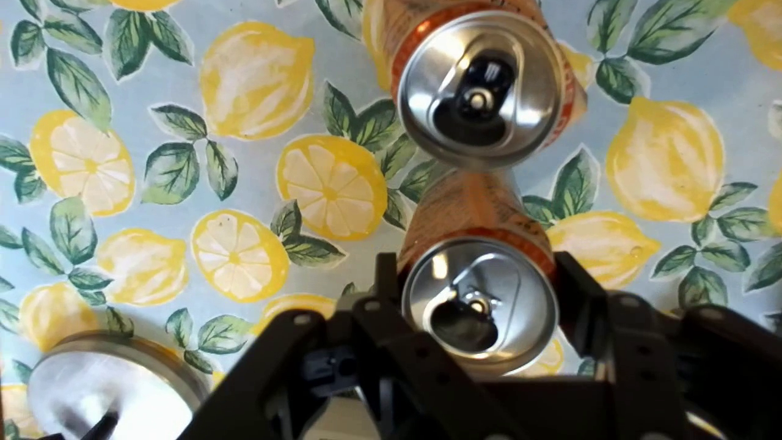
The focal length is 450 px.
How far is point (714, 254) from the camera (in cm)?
31.1
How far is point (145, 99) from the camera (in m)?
0.296
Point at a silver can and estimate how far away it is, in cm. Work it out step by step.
Position in the image: (479, 300)
Edges: (427, 252), (541, 352)
Span in pixels = √((541 - 427)² + (352 - 252)²) = 152 px
True span ≈ 4.9 cm
Depth = focal length × true span / span in pixels = 450 × 4.9 / 152 = 14.5 cm
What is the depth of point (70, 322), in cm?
38.5
